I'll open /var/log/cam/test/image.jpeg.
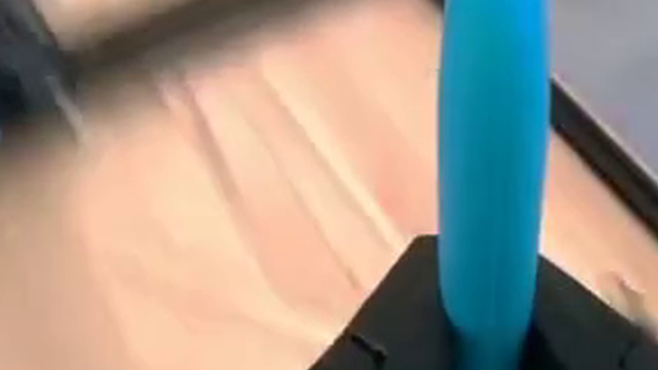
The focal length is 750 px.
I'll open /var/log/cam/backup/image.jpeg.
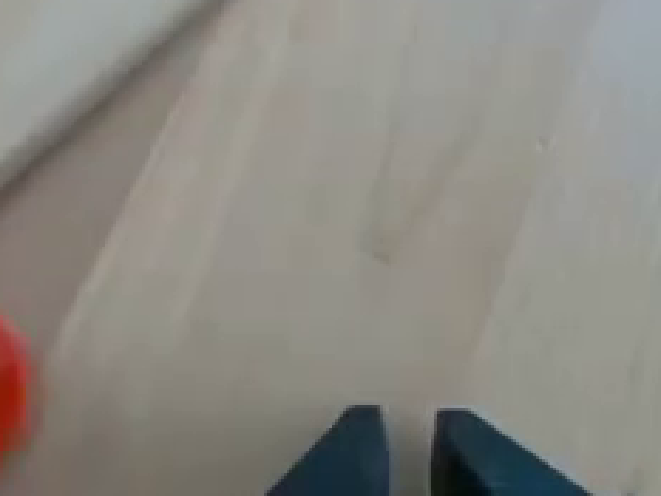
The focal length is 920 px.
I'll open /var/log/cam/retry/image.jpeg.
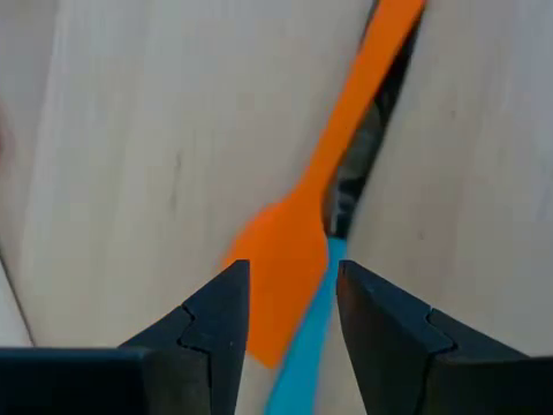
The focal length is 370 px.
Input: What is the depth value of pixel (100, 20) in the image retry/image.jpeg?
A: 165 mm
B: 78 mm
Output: A
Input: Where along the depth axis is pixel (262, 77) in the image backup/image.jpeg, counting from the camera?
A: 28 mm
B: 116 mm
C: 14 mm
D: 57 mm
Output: B
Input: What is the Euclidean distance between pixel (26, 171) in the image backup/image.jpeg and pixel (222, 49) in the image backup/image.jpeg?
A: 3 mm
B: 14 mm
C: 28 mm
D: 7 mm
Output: C
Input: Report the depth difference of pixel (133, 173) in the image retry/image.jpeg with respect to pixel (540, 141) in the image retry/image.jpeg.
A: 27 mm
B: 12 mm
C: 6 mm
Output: A
